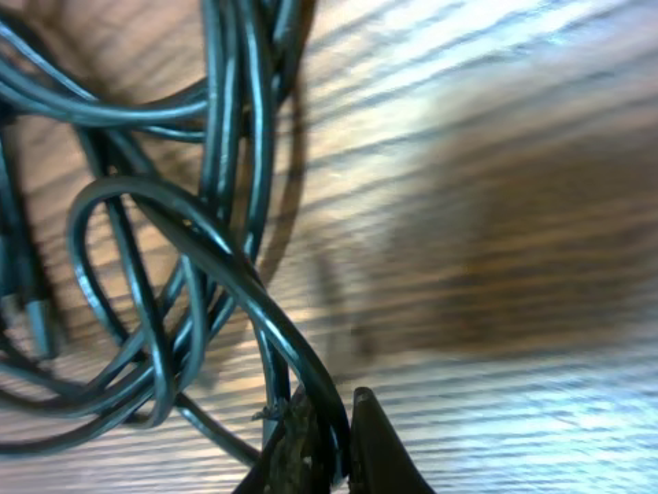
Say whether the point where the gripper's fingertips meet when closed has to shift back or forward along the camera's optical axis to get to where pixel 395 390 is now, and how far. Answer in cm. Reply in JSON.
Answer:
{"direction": "forward", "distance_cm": 1.8}

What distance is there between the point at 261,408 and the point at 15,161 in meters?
0.113

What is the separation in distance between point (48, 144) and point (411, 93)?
0.375 feet

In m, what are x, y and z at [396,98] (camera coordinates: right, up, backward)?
(0.015, 0.032, -0.095)

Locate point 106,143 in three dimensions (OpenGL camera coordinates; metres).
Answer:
(-0.061, 0.028, -0.124)

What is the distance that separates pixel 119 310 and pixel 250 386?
0.164ft

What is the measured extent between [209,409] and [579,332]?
0.356 feet

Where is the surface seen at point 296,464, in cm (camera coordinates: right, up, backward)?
(-0.4, -3.0, -6.2)

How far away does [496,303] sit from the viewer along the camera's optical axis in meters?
0.097

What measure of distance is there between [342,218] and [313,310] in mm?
26

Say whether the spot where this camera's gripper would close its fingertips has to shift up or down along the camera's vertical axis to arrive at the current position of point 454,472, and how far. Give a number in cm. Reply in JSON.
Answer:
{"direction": "down", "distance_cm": 2.3}

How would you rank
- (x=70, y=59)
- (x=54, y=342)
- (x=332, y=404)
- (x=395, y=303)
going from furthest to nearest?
(x=54, y=342) > (x=70, y=59) > (x=395, y=303) > (x=332, y=404)

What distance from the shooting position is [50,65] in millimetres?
123

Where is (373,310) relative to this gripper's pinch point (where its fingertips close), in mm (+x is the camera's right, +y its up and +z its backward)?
(7, 19, -15)

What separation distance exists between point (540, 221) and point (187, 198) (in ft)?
0.242

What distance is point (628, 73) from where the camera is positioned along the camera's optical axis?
78mm

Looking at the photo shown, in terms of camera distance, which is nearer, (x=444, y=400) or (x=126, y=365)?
(x=444, y=400)

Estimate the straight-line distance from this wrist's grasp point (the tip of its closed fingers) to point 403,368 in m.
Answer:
0.022

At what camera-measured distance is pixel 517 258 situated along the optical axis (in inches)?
3.67

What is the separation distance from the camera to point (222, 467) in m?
0.146

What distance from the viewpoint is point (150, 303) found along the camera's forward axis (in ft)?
0.392

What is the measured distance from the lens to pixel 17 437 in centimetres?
19.0

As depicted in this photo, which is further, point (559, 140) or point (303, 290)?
point (303, 290)

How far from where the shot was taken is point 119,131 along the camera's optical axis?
0.121m

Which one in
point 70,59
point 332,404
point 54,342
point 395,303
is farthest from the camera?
point 54,342

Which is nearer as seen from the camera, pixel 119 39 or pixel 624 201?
pixel 624 201

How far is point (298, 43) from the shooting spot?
0.329ft
